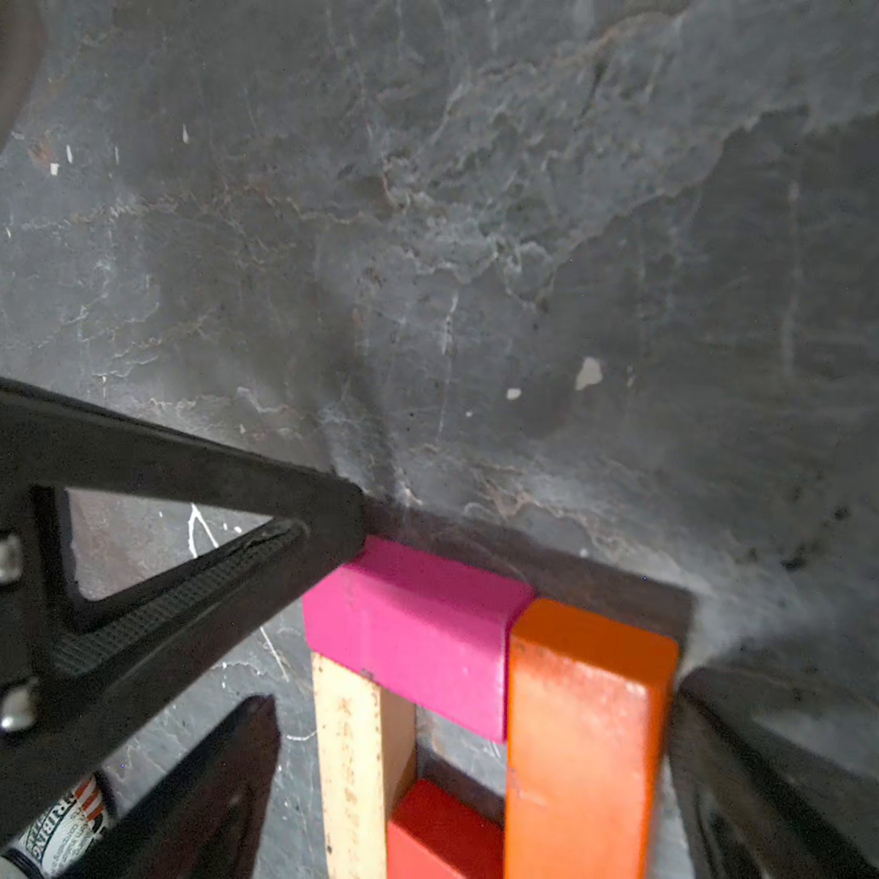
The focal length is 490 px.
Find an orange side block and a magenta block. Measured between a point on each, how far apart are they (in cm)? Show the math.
Orange side block: at (592, 669), depth ≈ 8.8 cm
Magenta block: at (412, 617), depth ≈ 10.7 cm
Difference across the image ≈ 3.5 cm
Depth difference = 10.7 - 8.8 = 1.9 cm
Distance = sqrt(difference across the image^2 + depth difference^2) = sqrt(3.5^2 + 1.9^2) = 4.0 cm
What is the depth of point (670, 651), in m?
0.09
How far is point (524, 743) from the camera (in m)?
0.10
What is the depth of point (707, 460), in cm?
8.4
